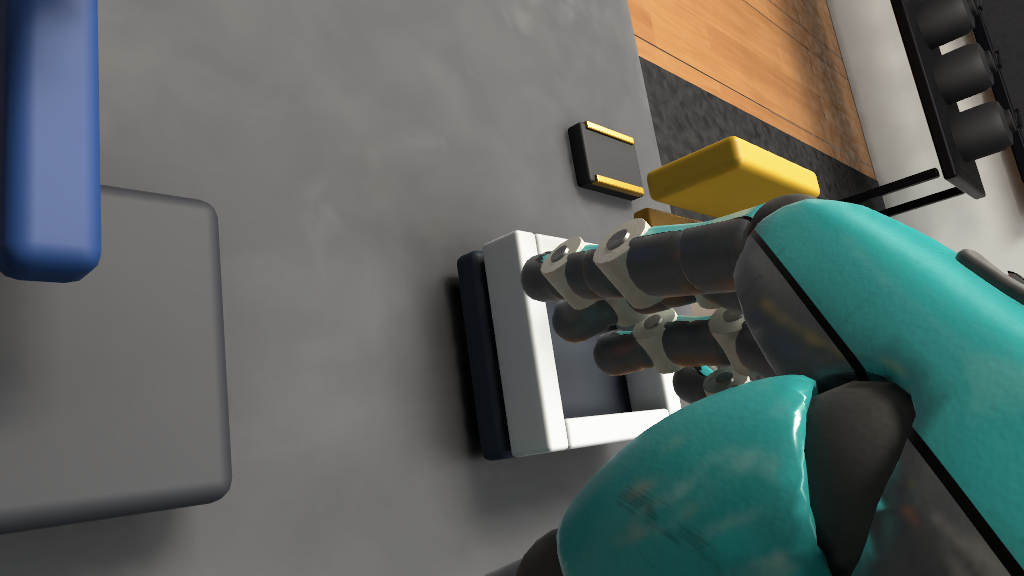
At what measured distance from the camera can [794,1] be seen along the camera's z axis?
3.886m

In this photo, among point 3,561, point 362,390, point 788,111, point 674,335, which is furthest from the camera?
point 788,111

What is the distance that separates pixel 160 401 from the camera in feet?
0.629

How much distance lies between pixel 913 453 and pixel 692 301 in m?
0.079

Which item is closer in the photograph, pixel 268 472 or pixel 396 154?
pixel 268 472

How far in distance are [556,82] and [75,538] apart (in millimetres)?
337

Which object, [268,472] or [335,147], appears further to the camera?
[335,147]

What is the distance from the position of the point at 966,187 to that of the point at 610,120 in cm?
326.7

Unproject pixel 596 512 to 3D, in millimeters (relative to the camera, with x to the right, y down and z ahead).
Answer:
(7, 20, 63)

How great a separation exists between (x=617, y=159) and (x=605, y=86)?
0.213 feet

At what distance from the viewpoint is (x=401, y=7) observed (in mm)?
351

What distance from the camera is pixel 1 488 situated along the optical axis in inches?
6.40

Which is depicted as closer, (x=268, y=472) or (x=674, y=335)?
(x=674, y=335)

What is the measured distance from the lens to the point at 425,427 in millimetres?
294

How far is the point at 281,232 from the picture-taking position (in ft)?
0.886

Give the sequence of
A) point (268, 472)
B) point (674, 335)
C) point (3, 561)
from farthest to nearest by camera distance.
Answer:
point (268, 472), point (3, 561), point (674, 335)

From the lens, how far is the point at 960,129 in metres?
3.064

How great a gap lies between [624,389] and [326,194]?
0.174m

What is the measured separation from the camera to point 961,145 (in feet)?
10.080

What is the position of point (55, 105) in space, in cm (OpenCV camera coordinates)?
(-9.6, -3.8, 15.1)

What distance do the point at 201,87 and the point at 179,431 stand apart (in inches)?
5.25

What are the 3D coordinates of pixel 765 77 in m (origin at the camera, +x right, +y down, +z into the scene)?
(1.139, -0.946, 3.230)

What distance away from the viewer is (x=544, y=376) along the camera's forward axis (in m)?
0.282
